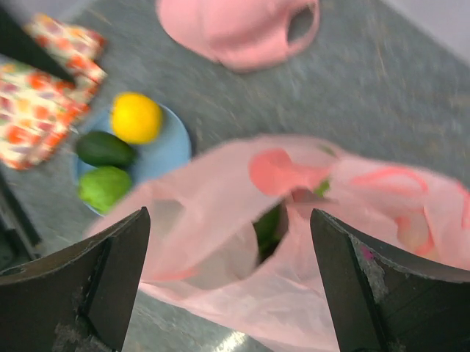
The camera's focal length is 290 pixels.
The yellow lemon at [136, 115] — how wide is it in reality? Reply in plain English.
It's about 7.1 cm across.
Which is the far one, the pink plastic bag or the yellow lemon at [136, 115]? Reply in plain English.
The yellow lemon is the more distant one.
